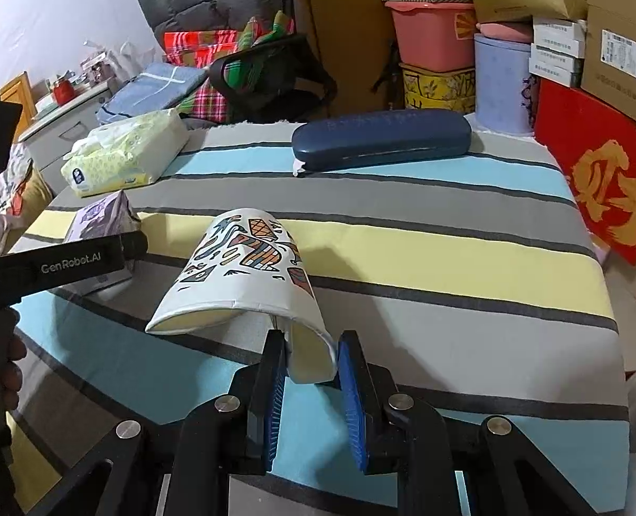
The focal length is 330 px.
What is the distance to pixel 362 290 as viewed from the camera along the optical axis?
16.4 centimetres

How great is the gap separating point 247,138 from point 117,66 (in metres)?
1.149

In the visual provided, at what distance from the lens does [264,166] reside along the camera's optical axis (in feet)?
0.884

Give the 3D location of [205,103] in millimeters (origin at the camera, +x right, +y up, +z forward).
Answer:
(-210, 294, 538)

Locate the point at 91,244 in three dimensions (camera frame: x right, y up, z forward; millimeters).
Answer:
(-110, 7, 131)

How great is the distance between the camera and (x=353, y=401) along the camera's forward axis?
8.0cm

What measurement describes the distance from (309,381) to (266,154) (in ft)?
0.713

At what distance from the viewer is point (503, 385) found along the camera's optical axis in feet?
0.378

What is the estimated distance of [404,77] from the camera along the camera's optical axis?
83.9 centimetres

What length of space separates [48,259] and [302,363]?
0.122m

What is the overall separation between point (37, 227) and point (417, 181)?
43.4cm

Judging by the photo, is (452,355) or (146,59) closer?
(452,355)

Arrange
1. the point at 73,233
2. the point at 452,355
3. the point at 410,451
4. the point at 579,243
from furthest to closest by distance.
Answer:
the point at 73,233 > the point at 579,243 > the point at 452,355 > the point at 410,451

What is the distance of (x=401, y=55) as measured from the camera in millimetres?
795

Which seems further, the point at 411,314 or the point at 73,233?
the point at 73,233

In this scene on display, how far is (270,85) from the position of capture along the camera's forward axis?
647 mm

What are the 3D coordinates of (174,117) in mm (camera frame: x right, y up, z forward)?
(-160, 159, 316)

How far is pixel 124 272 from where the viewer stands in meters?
0.196

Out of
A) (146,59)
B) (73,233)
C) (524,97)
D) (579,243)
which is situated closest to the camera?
(579,243)

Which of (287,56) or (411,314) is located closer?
(411,314)

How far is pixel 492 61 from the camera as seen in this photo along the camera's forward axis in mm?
610

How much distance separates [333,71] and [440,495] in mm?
958

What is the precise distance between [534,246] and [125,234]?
25.7 centimetres
